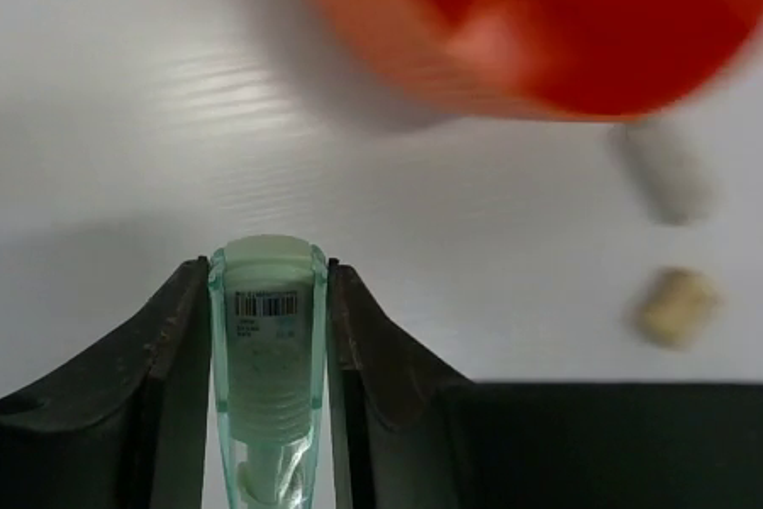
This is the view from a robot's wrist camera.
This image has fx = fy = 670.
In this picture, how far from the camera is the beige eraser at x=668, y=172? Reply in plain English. The camera is 313 mm from the beige eraser at x=668, y=172.
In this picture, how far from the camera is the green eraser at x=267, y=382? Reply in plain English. The camera is 148 mm from the green eraser at x=267, y=382.
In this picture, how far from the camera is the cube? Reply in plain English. The camera is 311 mm from the cube.
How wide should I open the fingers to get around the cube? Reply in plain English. Something like 43 mm.
